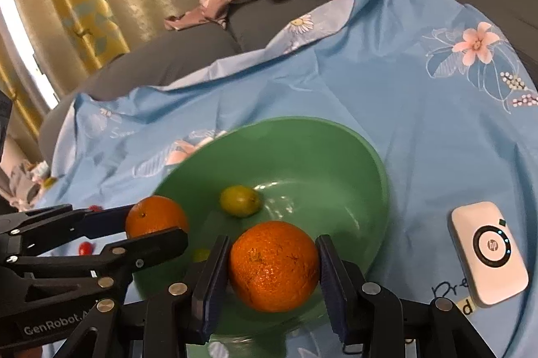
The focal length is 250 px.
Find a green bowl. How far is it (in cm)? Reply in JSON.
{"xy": [319, 177], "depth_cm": 24.6}
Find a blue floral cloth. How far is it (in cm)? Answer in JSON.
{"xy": [410, 67], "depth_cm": 41.0}
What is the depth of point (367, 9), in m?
0.45
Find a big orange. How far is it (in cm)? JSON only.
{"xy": [274, 258], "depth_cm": 9.4}
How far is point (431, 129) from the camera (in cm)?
28.1
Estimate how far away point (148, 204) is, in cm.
14.5
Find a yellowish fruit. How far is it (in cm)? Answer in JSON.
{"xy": [239, 201], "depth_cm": 24.9}
